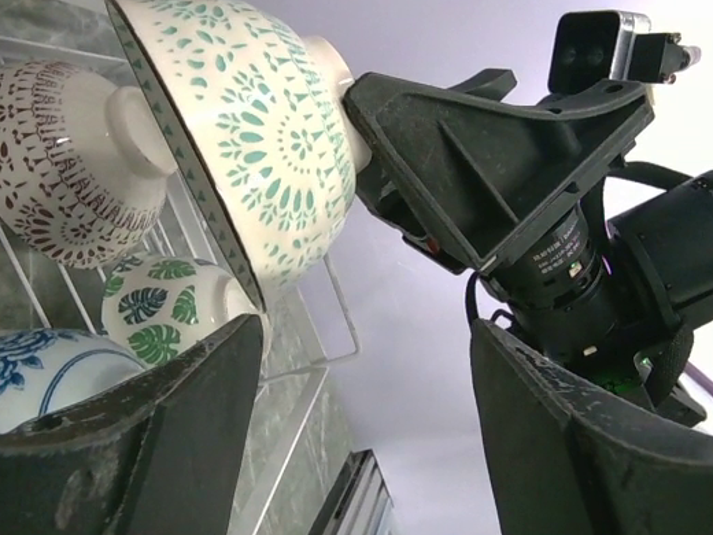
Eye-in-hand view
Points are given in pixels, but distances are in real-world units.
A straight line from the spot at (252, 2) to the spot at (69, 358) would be 68 cm long.
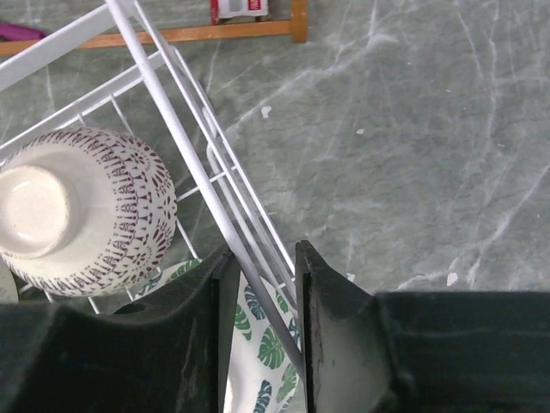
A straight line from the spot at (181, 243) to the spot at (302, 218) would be 10 cm long.
